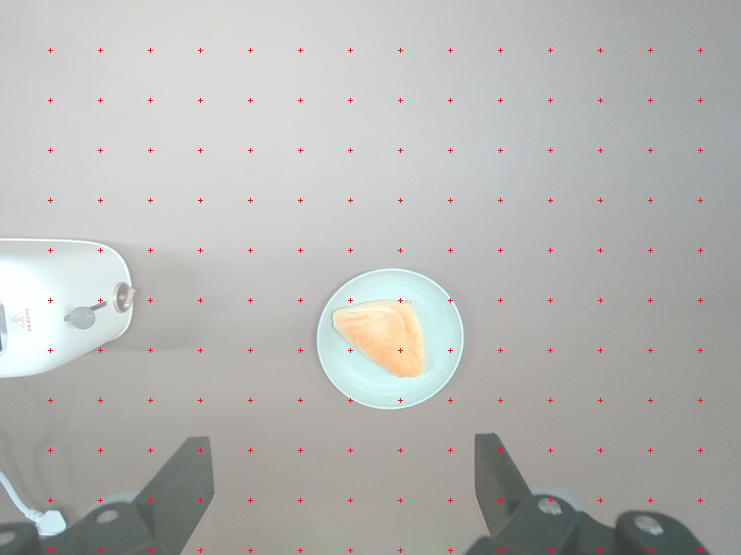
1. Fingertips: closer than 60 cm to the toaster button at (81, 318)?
yes
